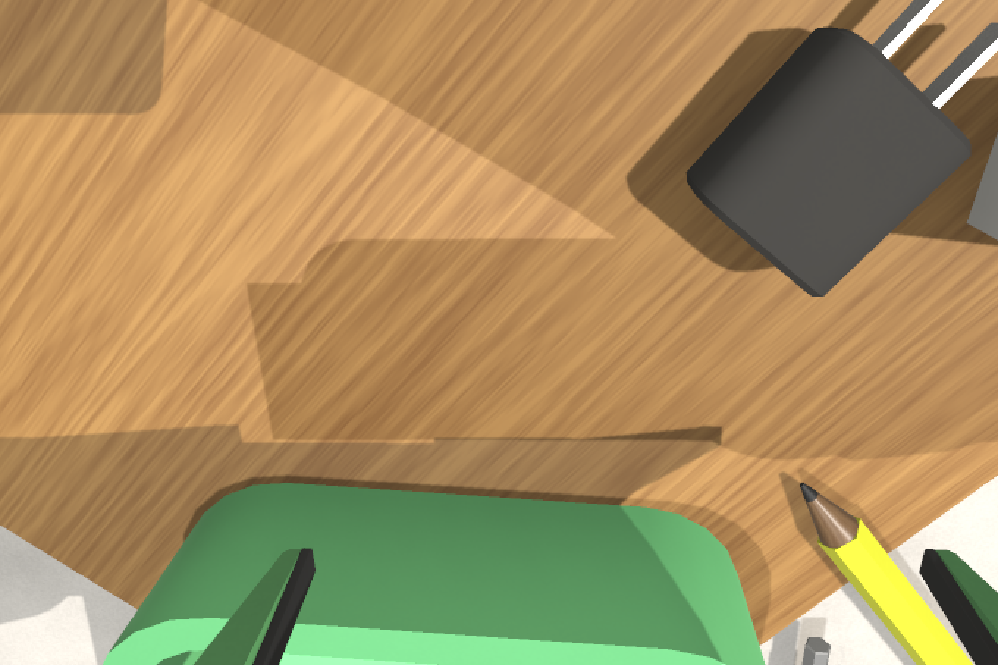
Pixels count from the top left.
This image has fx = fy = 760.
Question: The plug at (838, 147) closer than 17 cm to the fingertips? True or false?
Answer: True.

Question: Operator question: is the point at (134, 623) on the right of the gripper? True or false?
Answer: False.

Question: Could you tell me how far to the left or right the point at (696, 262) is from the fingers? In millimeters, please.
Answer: 19 mm right.

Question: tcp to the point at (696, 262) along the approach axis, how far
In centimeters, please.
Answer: 4.9 cm.

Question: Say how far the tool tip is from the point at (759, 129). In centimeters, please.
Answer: 7.5 cm.

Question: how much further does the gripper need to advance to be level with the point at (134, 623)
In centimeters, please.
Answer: 1.1 cm.

